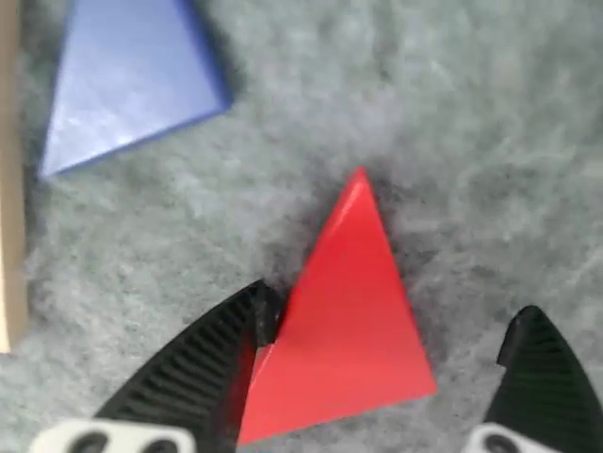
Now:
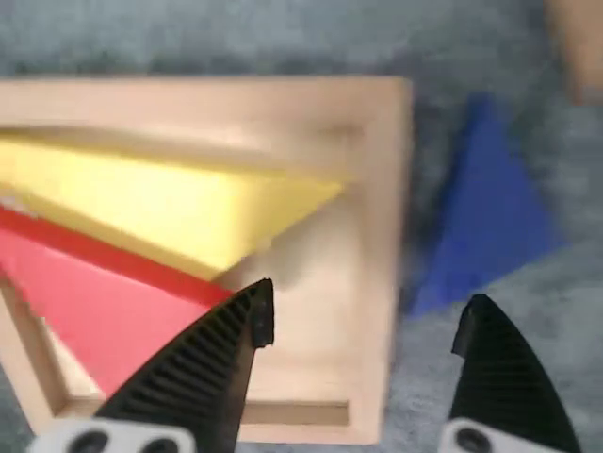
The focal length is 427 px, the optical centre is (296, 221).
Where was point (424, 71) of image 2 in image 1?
out of view
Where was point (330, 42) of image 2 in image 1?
out of view
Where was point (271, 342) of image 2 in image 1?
on the gripper
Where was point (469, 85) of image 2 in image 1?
out of view
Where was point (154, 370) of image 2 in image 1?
on the gripper
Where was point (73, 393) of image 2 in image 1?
out of view
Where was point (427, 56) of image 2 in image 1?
out of view
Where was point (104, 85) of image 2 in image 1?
out of view
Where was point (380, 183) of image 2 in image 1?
out of view
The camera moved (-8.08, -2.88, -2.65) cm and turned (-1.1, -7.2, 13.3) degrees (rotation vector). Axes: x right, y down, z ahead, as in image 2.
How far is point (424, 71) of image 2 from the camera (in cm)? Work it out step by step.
Same point in image 1: out of view, so can't triangulate
Estimated depth ≈ 10.6 cm
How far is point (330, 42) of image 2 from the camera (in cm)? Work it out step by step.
Same point in image 1: out of view, so can't triangulate
Estimated depth ≈ 10.4 cm
